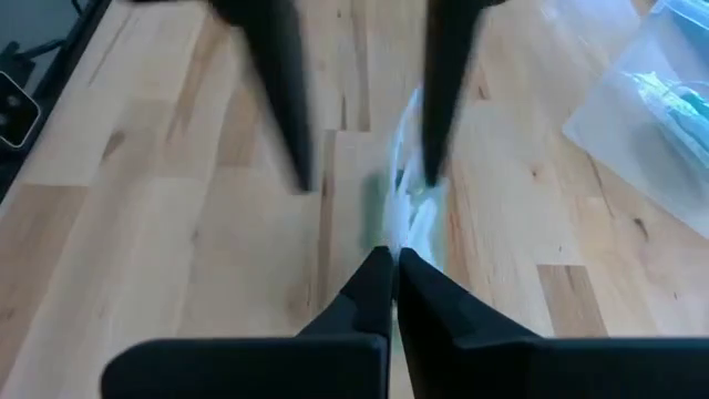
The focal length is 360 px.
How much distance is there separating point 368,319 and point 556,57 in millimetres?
472

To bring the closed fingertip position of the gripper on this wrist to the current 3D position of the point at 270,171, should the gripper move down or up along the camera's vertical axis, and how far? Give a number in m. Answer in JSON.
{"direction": "up", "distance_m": 0.043}

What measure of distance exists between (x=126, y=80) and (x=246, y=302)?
24.0 cm

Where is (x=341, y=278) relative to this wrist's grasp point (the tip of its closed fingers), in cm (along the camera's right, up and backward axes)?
(-2.4, -3.8, -15.1)

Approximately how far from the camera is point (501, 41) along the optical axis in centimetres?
42.7

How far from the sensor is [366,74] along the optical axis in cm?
36.9

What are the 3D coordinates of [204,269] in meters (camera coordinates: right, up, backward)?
(-0.109, -0.048, -0.250)

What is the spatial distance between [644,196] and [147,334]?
0.428 m

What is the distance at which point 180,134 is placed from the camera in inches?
11.98

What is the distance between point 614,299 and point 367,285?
288 mm

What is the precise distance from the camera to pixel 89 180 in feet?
0.894

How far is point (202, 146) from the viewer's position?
30.1 cm

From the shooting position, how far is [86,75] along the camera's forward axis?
0.321 m

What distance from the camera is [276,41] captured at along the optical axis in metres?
0.086

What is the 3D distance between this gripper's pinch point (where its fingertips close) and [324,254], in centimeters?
16.4

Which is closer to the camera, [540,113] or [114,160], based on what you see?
[114,160]

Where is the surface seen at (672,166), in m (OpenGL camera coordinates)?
(0.317, 0.035, -0.360)

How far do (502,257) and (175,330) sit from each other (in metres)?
0.242

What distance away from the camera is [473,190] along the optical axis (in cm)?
31.4

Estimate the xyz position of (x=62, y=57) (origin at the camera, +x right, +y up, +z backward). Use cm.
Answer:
(-27.5, 13.3, -32.8)

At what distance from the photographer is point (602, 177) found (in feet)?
1.119

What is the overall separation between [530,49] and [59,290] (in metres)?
0.505

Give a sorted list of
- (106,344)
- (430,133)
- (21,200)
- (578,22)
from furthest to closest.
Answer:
(578,22)
(21,200)
(106,344)
(430,133)

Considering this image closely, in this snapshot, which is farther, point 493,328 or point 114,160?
point 114,160

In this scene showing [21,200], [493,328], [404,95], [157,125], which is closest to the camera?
[493,328]

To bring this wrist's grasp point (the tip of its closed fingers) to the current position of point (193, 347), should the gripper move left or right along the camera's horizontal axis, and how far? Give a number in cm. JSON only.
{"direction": "left", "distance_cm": 2.7}

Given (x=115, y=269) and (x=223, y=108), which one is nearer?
(x=115, y=269)
